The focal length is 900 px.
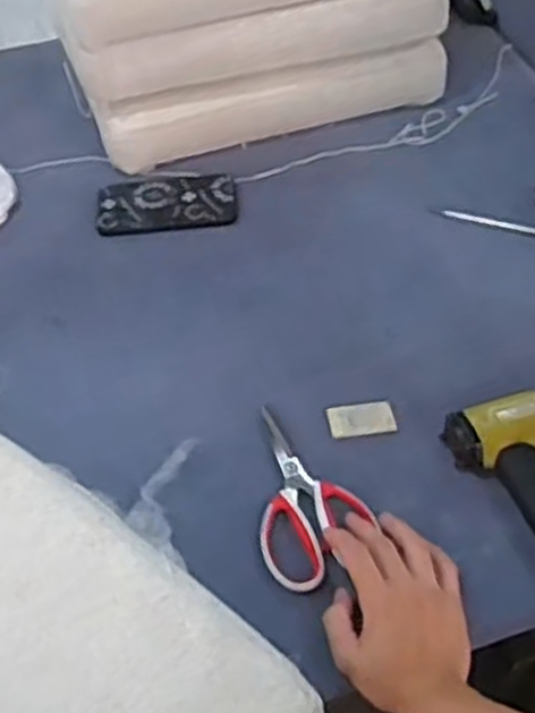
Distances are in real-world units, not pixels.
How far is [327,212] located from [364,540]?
474 mm

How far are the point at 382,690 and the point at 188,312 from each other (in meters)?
0.457

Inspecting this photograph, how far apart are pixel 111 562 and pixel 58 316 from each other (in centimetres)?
38.0

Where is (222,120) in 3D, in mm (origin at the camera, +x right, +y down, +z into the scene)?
(-56, -290, 1117)

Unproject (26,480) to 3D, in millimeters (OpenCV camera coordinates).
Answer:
(-200, 103, 736)

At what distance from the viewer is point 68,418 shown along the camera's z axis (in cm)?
88.7

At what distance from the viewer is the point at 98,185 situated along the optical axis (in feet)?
3.640

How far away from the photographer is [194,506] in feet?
2.656

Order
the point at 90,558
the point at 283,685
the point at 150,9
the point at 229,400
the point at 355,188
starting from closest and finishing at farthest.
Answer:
the point at 283,685 → the point at 90,558 → the point at 229,400 → the point at 150,9 → the point at 355,188

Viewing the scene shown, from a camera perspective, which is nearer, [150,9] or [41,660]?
[41,660]

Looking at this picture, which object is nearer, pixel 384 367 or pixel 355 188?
pixel 384 367

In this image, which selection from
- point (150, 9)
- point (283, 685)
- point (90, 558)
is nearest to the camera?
point (283, 685)

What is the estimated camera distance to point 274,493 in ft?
2.686

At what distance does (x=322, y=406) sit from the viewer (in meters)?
0.890

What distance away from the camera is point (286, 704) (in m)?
0.623

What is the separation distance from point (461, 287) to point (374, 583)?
398mm

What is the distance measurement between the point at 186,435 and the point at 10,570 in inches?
9.24

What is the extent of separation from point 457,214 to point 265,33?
307 millimetres

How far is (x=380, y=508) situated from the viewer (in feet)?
2.663

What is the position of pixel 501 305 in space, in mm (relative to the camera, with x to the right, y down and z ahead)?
(250, -54, 984)

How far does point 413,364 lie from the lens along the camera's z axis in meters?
0.936

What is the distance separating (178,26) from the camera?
1009mm

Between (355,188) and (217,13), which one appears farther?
(355,188)
